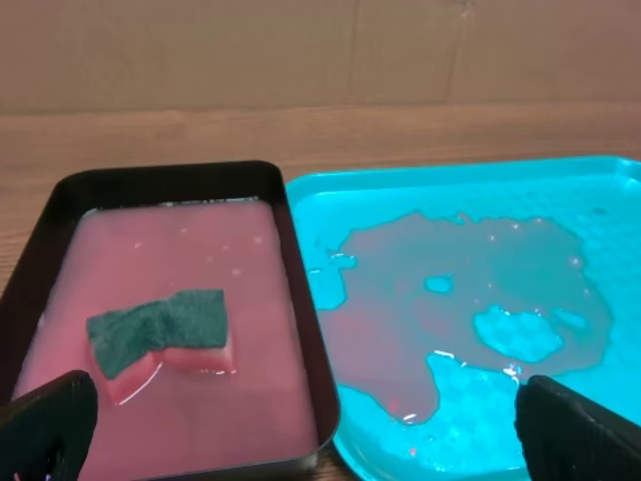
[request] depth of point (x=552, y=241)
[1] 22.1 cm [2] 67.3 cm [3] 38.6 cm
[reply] 3
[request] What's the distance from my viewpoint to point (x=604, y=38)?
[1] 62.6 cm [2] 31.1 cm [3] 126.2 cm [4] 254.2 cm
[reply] 1
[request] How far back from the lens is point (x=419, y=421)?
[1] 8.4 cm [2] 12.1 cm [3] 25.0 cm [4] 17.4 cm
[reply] 3
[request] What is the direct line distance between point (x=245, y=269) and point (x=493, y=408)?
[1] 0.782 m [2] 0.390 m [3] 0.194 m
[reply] 3
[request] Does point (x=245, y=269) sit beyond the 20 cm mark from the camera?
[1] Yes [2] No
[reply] 1
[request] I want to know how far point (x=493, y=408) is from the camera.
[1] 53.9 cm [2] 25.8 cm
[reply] 2
